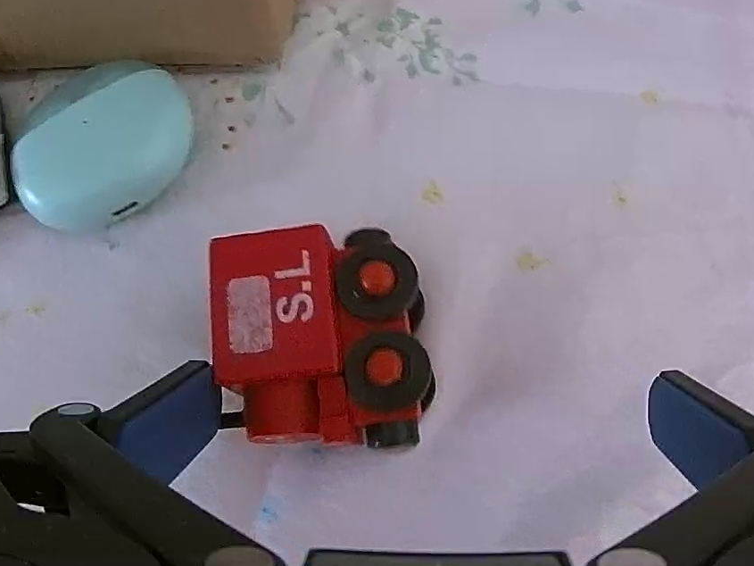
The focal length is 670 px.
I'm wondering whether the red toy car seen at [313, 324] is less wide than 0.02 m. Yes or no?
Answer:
No.
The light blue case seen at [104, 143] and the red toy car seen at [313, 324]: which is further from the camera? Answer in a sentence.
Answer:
In this photo, of the light blue case seen at [104, 143] and the red toy car seen at [313, 324], the more distant one is the light blue case.
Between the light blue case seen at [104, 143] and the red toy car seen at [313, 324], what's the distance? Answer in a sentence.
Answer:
Taking depth into account, the light blue case seen at [104, 143] and the red toy car seen at [313, 324] are 3.3 in apart.
